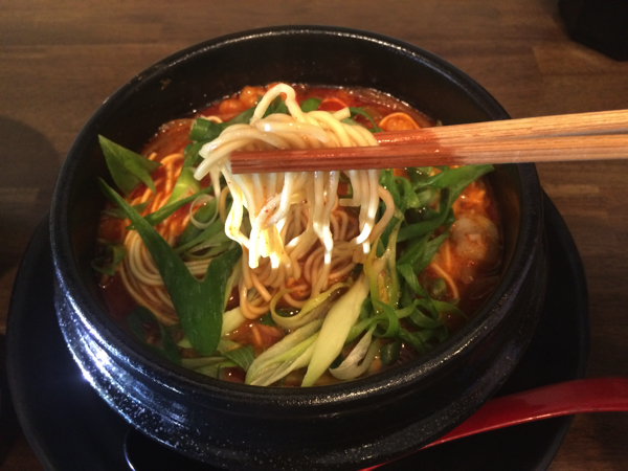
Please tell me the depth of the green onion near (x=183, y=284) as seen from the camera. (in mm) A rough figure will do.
About 264 mm
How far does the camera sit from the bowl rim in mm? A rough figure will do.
About 217 mm
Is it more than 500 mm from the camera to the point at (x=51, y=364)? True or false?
False
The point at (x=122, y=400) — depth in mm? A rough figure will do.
About 245 mm
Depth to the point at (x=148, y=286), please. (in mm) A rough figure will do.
About 289 mm
